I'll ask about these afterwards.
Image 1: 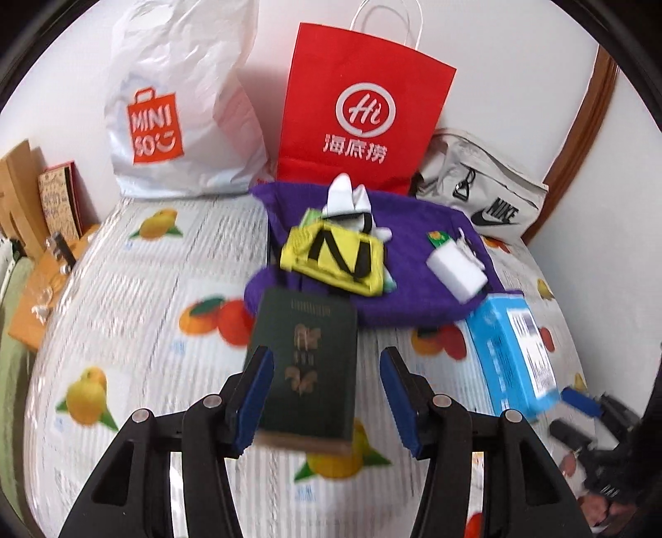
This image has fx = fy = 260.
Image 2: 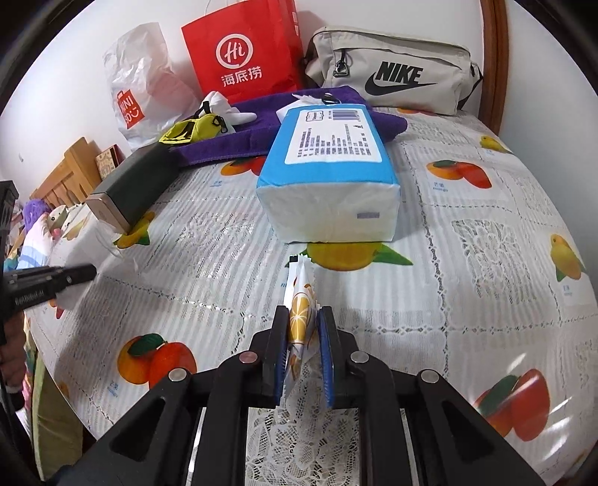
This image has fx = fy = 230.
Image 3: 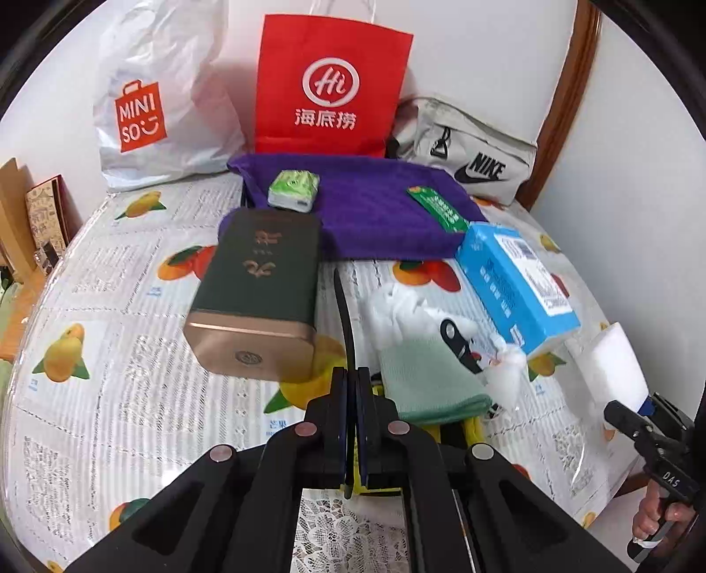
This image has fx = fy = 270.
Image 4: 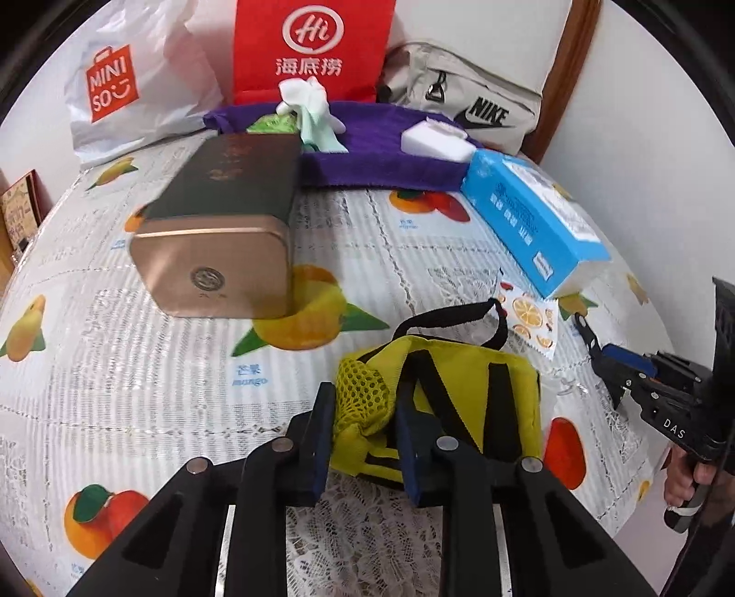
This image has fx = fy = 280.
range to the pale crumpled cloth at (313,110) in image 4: 0.226m
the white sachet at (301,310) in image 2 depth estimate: 0.105m
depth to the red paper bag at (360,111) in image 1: 0.292m
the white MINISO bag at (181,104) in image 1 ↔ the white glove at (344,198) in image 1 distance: 0.223m
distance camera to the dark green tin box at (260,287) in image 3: 0.157m
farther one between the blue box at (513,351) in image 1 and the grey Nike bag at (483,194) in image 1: The grey Nike bag
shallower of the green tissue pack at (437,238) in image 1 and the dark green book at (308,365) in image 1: The dark green book
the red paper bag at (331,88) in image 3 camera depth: 0.313m
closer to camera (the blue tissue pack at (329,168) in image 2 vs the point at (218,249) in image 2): The blue tissue pack at (329,168) in image 2
